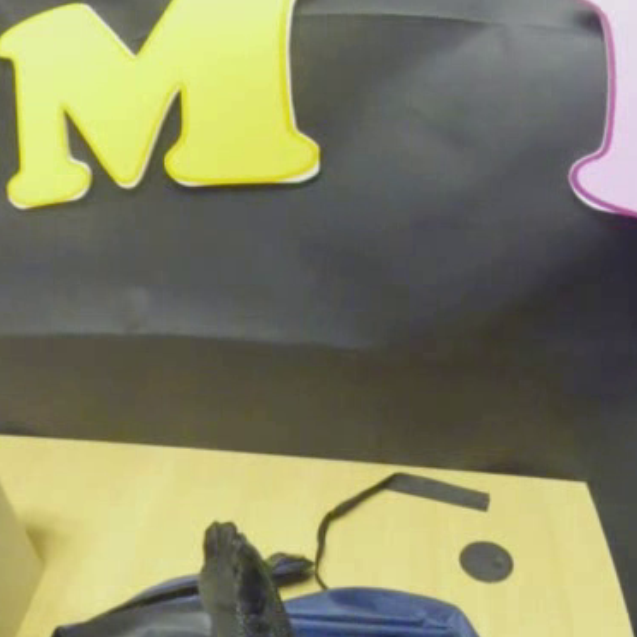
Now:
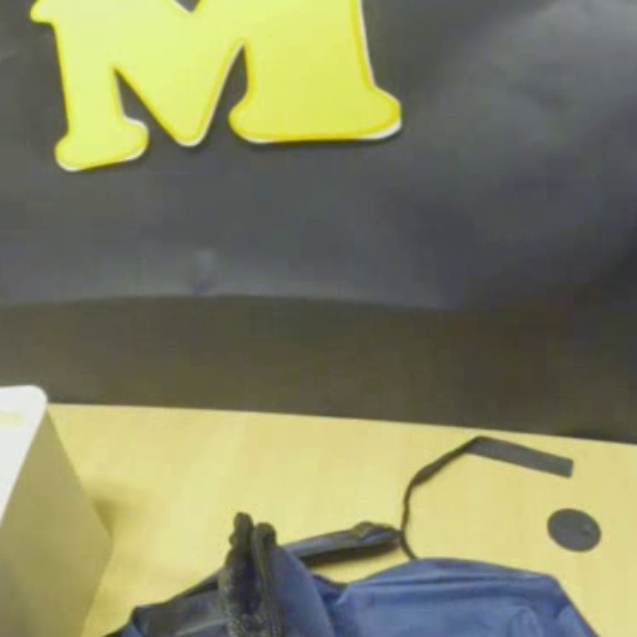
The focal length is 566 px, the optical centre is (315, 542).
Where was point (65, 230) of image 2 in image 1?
[12, 266]
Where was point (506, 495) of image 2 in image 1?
[420, 529]
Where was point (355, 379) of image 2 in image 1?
[276, 416]
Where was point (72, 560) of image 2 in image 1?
[4, 580]
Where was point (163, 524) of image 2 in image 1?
[92, 553]
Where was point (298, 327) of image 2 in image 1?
[222, 366]
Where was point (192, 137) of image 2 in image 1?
[130, 179]
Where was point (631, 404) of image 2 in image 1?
[544, 439]
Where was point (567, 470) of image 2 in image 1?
[483, 503]
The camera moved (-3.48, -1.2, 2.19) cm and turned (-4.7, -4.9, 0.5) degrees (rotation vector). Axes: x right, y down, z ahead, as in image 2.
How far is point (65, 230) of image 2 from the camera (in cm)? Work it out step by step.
In image 1: (12, 266)
Lens distortion: too large to triangulate
Depth by eye ≈ 48.8 cm
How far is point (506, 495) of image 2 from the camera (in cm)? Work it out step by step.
In image 1: (420, 529)
Lens distortion: too large to triangulate
Depth by eye ≈ 54.7 cm
